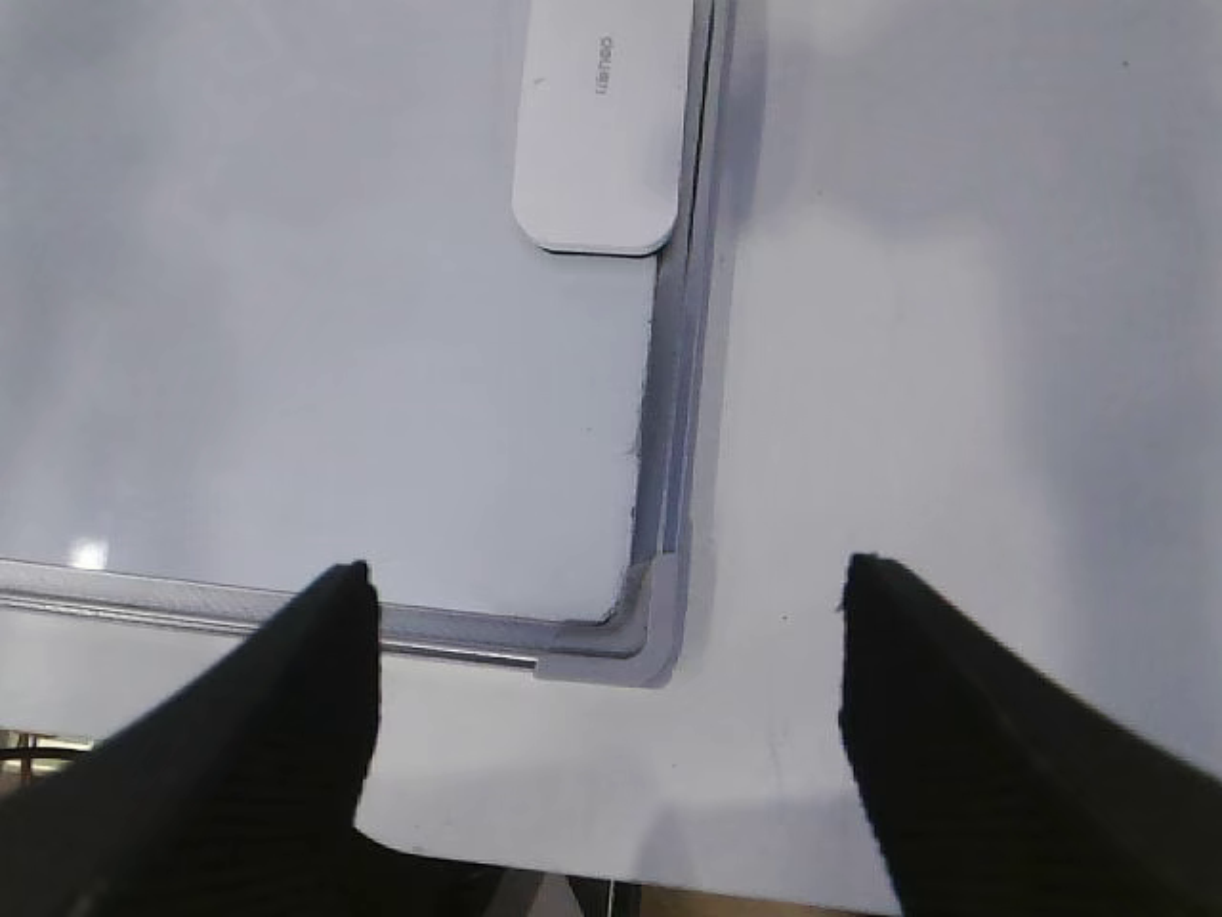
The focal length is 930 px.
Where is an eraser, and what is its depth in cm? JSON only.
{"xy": [602, 125], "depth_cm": 34.3}
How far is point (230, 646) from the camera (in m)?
0.344
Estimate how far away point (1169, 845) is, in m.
0.063
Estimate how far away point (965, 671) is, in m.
0.090
